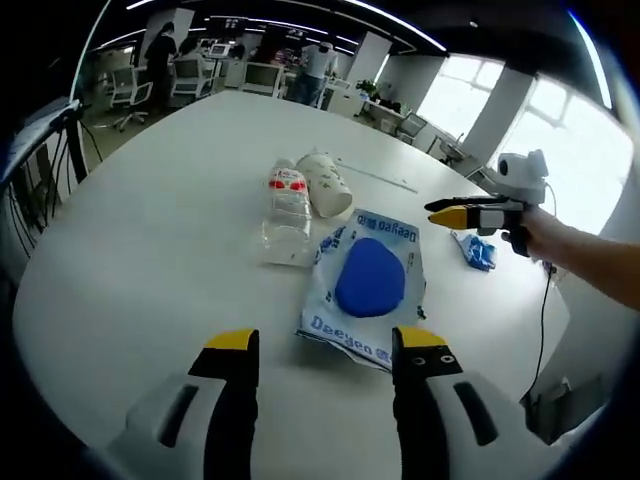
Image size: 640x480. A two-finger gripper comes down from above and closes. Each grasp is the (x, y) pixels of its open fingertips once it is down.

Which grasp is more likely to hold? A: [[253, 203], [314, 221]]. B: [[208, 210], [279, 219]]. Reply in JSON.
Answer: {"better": "A", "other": "finger_hits_object"}

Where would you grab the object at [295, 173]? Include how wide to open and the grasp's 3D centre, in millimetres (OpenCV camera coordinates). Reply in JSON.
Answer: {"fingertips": [[249, 207], [316, 215]], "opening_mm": 84, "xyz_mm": [-50, -32, 249]}

